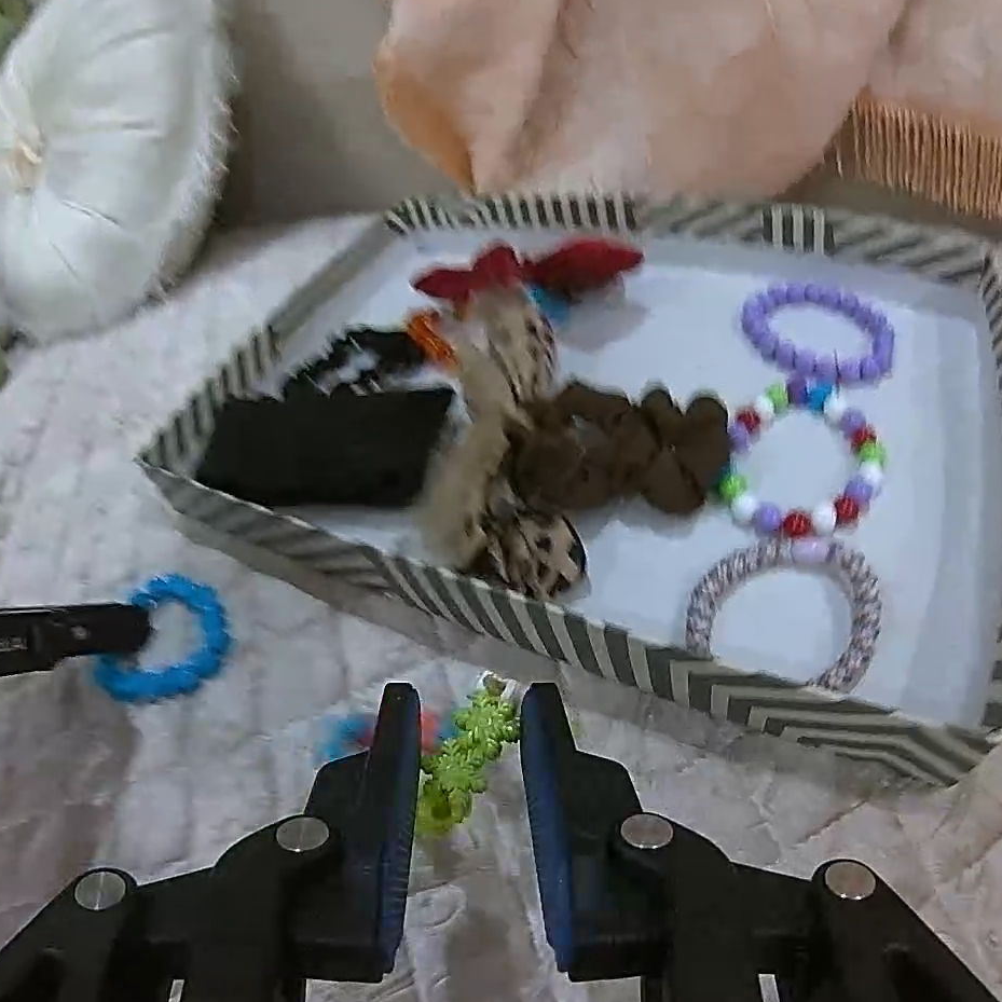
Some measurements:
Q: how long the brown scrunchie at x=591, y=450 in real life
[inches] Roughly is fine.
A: 3
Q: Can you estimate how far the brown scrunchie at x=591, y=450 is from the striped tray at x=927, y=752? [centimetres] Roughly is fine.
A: 14
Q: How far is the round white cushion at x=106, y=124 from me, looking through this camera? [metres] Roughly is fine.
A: 0.41
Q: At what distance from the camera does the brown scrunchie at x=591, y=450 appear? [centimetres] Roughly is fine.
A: 22
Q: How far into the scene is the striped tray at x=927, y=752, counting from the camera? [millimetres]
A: 121
